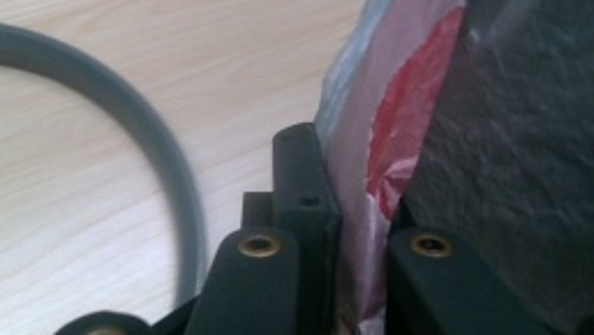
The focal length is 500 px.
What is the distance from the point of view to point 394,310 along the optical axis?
75mm

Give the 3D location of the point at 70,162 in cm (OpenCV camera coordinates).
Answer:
(-12.1, -0.2, 26.2)

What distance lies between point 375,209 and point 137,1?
297 millimetres

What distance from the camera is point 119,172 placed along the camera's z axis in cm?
26.9

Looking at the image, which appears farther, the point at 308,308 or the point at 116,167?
the point at 116,167

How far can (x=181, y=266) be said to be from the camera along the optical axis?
0.256 metres

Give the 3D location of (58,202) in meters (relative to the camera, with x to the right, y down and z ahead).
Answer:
(-0.122, 0.018, 0.252)

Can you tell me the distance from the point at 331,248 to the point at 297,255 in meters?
0.014

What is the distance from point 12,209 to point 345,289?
0.217 m

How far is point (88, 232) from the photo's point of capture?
0.251 meters

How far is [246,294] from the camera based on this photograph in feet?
0.206

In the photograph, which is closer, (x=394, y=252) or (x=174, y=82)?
(x=394, y=252)

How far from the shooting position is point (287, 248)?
0.072 metres

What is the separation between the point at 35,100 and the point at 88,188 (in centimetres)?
6.1

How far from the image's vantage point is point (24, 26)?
0.289m

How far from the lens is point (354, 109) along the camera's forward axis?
0.306ft

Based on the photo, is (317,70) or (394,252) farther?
(317,70)
